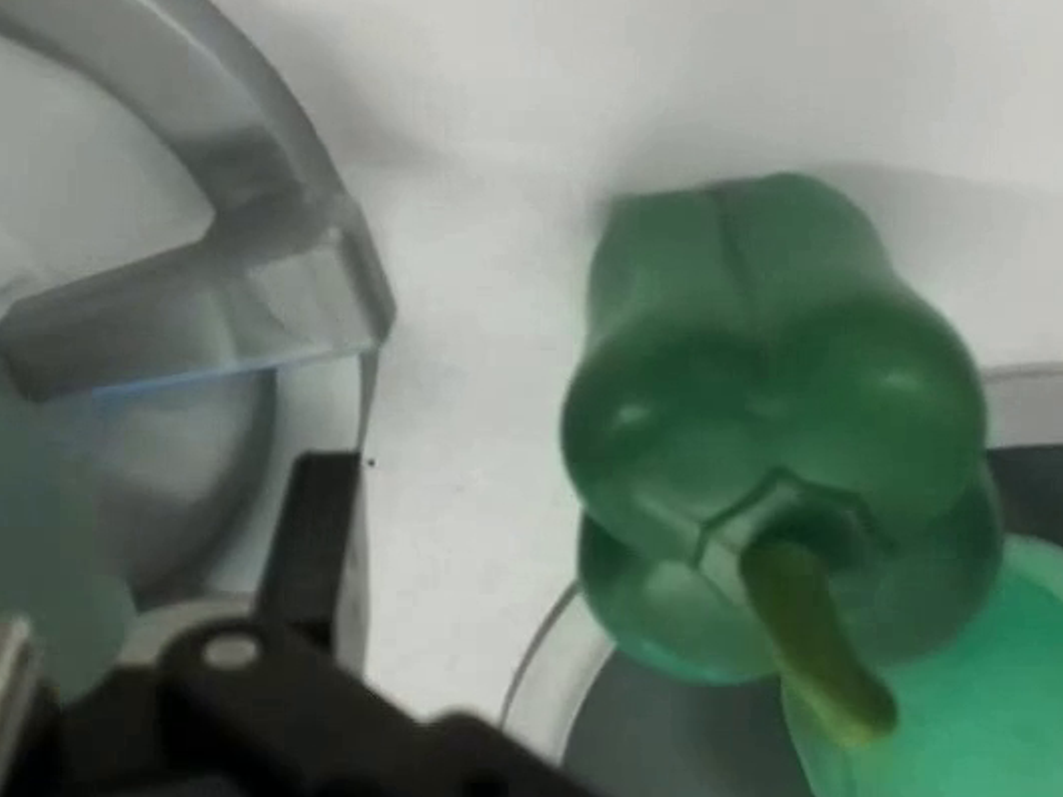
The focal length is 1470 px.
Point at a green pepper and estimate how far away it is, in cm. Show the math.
Position in the image: (771, 413)
Endpoints: (580, 491), (984, 438)
Size in the image = √((984 − 580)² + (491 − 438)²) = 407 px
Real size ≈ 4.1 cm
Distance = focal length × real size / size in the image = 1470 × 4.1 / 407 = 14.8 cm
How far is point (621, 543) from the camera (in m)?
0.15
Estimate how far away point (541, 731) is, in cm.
23.2
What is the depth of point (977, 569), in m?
0.15
